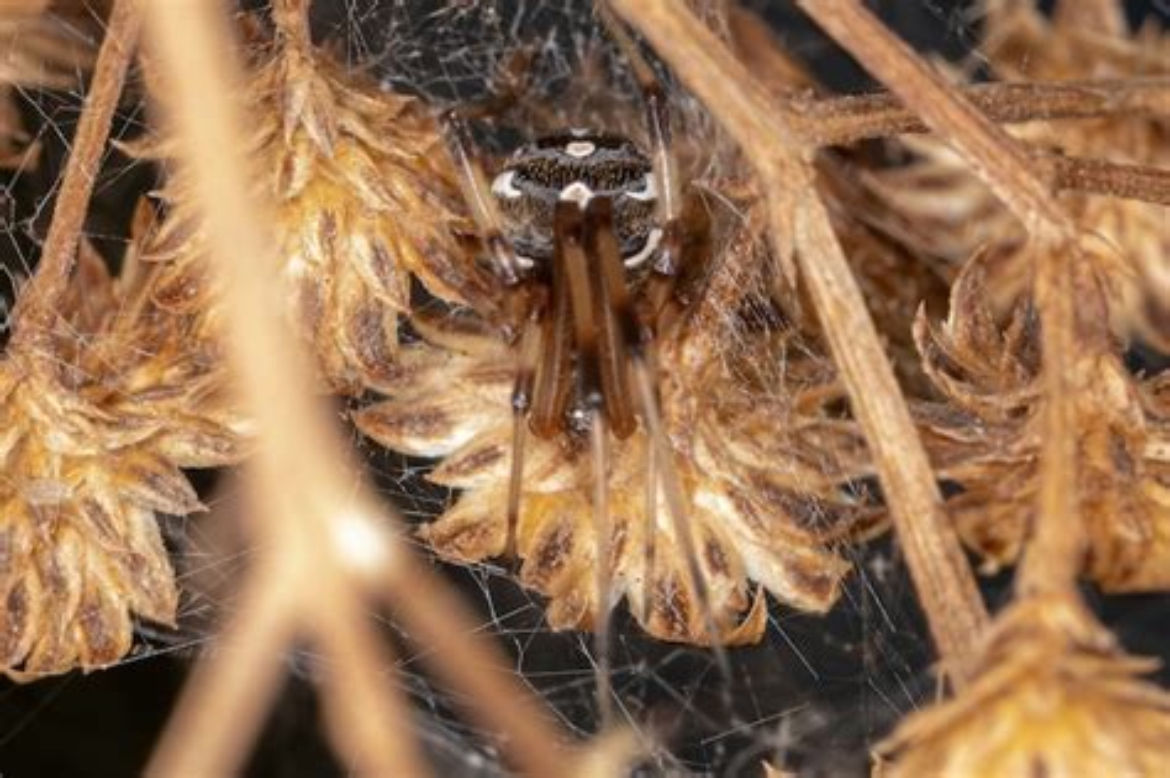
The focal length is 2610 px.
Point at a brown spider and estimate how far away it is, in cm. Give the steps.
Pixel: (628, 401)
Opposite edges: (460, 114), (746, 638)
Size in pixels = √((746 − 460)² + (638 − 114)²) = 597 px
Physical size ≈ 1.6 cm
Distance = focal length × physical size ÷ size in pixels = 2610 × 1.6 ÷ 597 = 7.0 cm
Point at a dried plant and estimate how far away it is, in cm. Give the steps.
Pixel: (717, 445)
Opposite edges: (356, 421), (870, 500)
Size in pixels = √((870 − 356)² + (500 − 421)²) = 520 px
Physical size ≈ 1.4 cm
Distance = focal length × physical size ÷ size in pixels = 2610 × 1.4 ÷ 520 = 7.0 cm
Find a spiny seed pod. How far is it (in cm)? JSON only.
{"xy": [336, 211], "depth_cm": 6.9}
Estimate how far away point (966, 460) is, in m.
0.067
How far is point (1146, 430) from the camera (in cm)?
6.5
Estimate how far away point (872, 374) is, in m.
0.060
